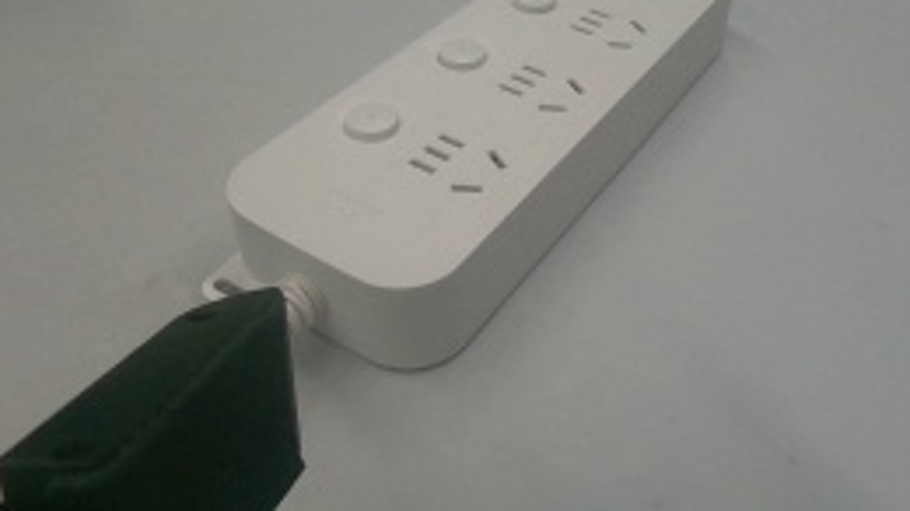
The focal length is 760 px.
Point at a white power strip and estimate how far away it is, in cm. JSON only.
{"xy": [411, 194], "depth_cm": 19.0}
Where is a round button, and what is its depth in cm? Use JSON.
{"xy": [372, 124], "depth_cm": 20.5}
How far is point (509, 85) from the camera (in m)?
0.225
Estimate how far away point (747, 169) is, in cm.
25.7
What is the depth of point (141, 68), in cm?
27.1
